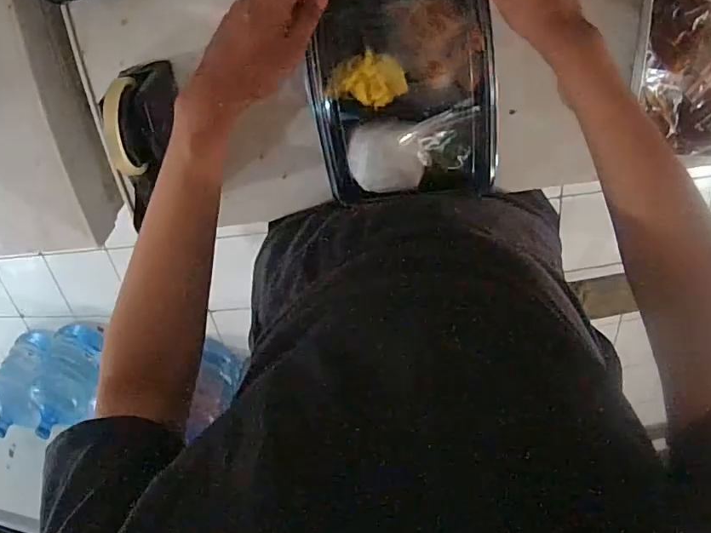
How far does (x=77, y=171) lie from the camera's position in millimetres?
586

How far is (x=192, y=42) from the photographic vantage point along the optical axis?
0.48 metres

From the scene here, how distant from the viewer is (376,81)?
474 mm

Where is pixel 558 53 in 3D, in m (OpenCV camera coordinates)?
(0.161, -0.162, 0.363)

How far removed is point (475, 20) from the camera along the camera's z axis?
1.385 feet

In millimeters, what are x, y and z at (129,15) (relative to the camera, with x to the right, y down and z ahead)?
(-235, -253, 460)

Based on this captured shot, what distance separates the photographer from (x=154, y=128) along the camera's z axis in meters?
0.46

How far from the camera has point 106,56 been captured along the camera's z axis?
18.94 inches

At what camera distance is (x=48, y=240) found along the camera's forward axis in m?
0.63

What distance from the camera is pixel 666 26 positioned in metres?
0.41

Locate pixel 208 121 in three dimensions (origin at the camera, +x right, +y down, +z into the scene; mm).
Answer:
(-112, -108, 376)

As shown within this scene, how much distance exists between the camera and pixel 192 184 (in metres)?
0.38
